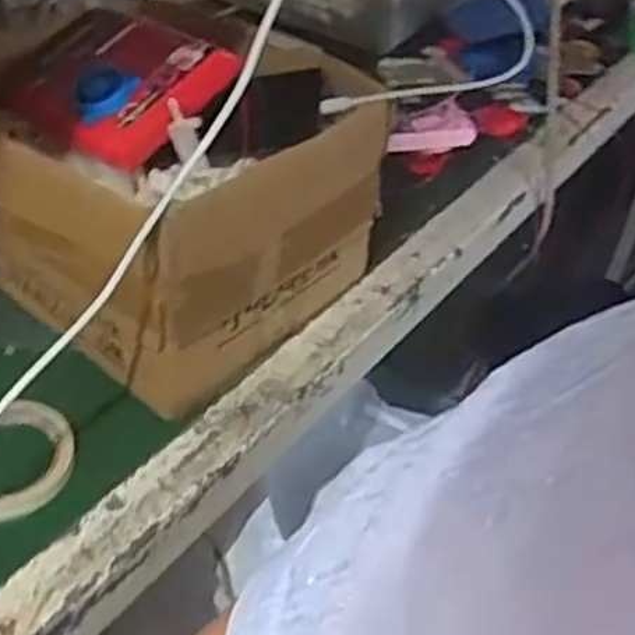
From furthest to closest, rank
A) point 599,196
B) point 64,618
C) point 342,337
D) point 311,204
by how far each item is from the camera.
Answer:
point 599,196 → point 342,337 → point 311,204 → point 64,618

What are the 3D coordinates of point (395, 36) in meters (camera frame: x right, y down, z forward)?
(0.105, -0.376, 1.150)

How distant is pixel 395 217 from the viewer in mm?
885

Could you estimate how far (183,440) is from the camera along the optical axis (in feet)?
1.934

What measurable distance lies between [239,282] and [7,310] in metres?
0.254

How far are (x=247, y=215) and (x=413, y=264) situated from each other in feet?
0.799

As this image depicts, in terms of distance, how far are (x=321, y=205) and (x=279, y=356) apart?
0.389 ft

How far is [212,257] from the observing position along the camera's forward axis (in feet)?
1.815

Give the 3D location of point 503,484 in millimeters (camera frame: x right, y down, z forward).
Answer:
(47, 43, 228)

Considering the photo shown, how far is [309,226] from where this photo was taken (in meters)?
0.633

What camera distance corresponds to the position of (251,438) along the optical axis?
600mm

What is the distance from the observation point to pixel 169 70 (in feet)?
2.124

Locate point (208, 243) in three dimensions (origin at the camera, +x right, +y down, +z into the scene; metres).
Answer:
(-0.069, -0.047, 0.542)

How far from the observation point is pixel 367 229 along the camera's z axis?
0.695 m

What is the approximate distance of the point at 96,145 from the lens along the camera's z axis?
25.30 inches

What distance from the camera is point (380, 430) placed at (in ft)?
3.085

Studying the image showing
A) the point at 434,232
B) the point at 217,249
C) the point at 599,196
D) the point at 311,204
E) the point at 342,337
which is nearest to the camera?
the point at 217,249

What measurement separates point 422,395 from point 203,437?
0.766 metres

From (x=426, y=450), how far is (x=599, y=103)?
835mm

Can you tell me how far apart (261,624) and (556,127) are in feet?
2.533

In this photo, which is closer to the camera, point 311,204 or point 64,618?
point 64,618

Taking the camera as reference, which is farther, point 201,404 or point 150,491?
point 201,404

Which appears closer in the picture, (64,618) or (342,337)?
(64,618)
